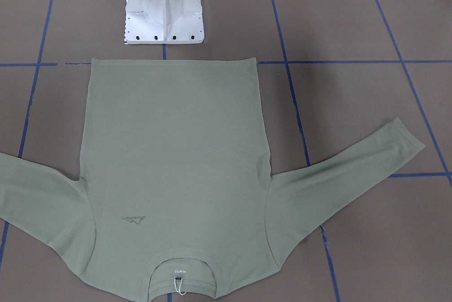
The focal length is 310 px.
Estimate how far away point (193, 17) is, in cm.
107.1
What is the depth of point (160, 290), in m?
0.723
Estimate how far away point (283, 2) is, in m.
1.135
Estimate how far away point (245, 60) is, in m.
1.005
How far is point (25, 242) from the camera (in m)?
0.754
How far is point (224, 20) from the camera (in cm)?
108.3
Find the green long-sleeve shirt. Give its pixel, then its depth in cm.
(174, 199), 81.4 cm
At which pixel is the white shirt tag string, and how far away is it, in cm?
(181, 281), 72.6 cm
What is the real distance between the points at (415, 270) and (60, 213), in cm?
89.5
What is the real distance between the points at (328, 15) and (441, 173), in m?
0.635
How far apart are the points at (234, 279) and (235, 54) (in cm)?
67.9
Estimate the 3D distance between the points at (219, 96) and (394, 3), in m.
0.807
